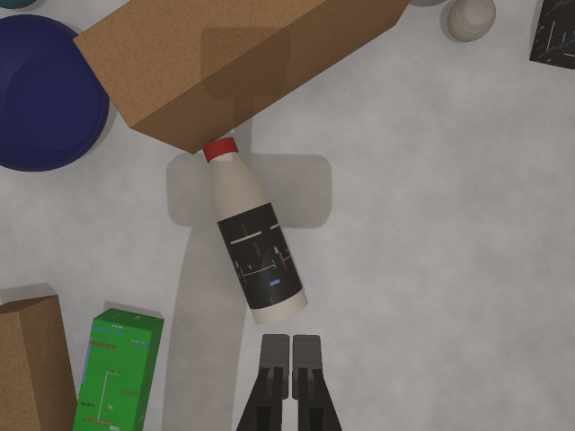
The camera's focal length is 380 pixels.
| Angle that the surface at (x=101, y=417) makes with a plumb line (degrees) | 90 |
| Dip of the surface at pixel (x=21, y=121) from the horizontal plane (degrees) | 0 |
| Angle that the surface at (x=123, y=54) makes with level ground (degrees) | 0 |
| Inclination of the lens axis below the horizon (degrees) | 87 |
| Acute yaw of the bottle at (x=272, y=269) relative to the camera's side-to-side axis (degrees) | 70 |
